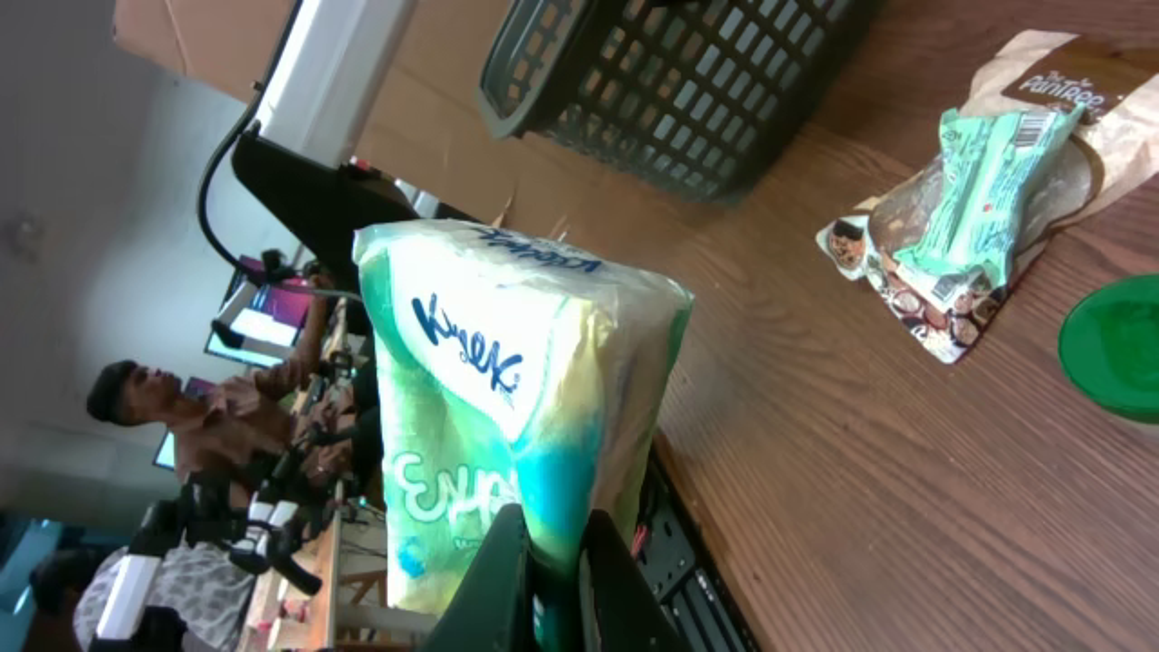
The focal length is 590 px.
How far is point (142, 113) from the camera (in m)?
3.341
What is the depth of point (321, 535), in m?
1.698
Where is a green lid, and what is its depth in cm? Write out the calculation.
Position in the image: (1109, 337)
Edges: (1109, 285), (1109, 410)
Size in the image = 410 − 285 = 125 px
Real size ≈ 6.0 cm
Distance = focal length × real size / size in the image = 590 × 6.0 / 125 = 28.3 cm
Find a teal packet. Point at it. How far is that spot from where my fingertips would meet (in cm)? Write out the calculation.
Where the fingertips would meet: pixel (573, 538), depth ≈ 9.5 cm
Teal packet: pixel (1000, 151), depth ≈ 37.4 cm
Forward = object depth − fingertip depth = 37.4 − 9.5 = 27.9 cm
Right of the fingertips ≈ 27.4 cm
Down from the fingertips ≈ -14.5 cm
Total distance = √(forward² + right² + down²) = √(27.9² + 27.4² + (-14.5)²) = 41.7 cm
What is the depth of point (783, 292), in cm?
56.4
